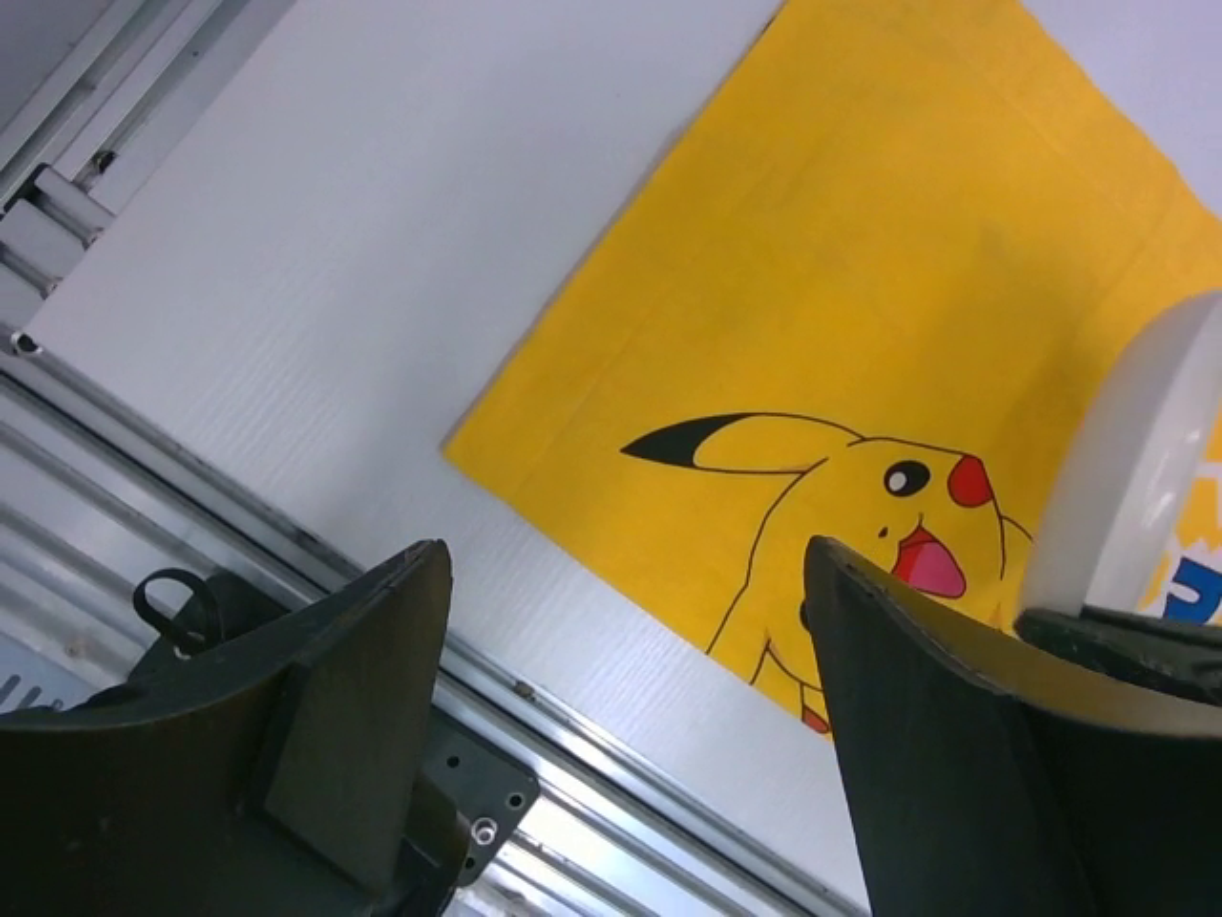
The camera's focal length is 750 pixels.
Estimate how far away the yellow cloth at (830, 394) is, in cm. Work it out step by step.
Real size ≈ 38.6 cm
Opposite edges: (660, 619), (1078, 71)
Size in the image = √((1078 - 660)² + (619 - 71)²) = 689 px
Depth = focal length · real size / size in the image = 750 · 38.6 / 689 = 42.0 cm
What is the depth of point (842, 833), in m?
0.442
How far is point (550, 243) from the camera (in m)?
0.368
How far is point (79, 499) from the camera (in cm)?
33.7
